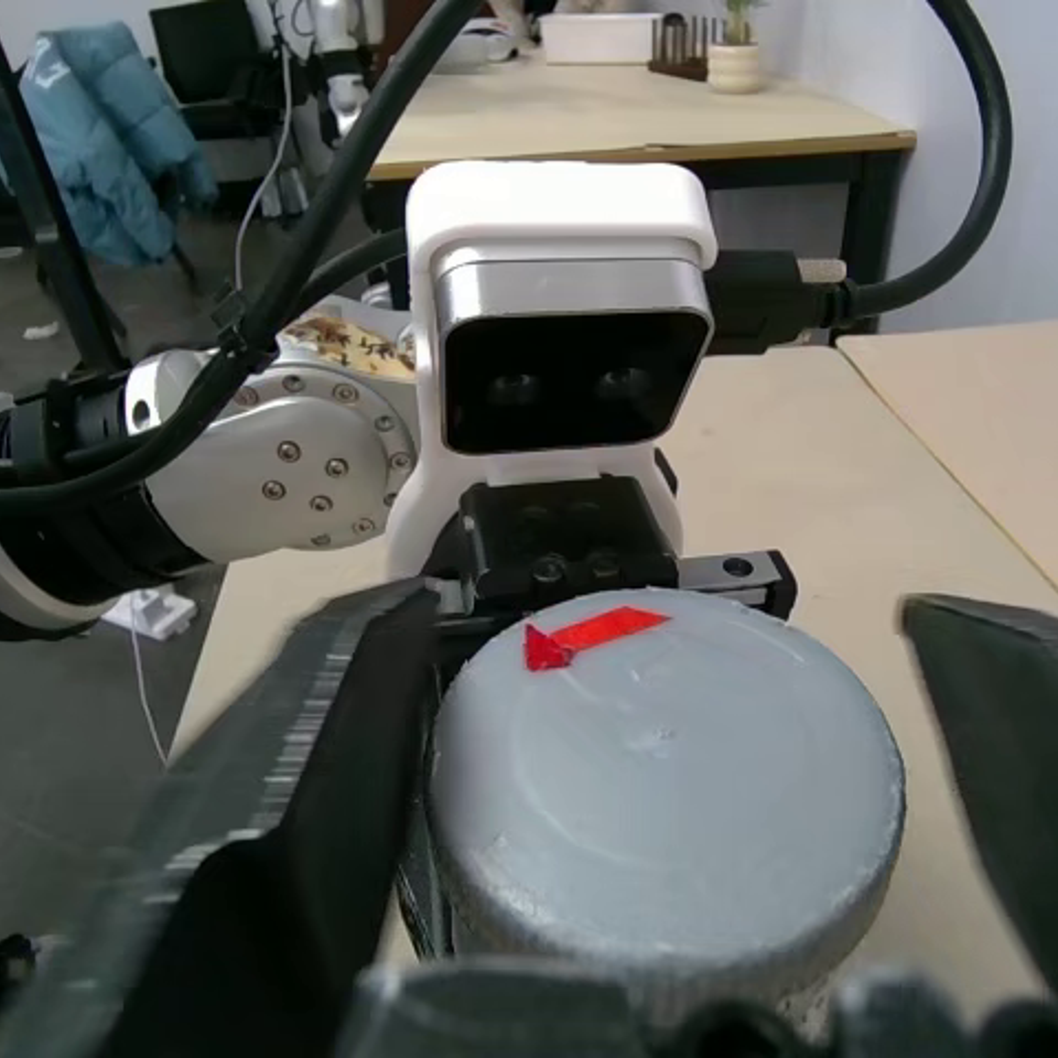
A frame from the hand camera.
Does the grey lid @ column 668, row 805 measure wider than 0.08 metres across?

No

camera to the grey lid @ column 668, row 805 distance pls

Maybe 8.2 centimetres.

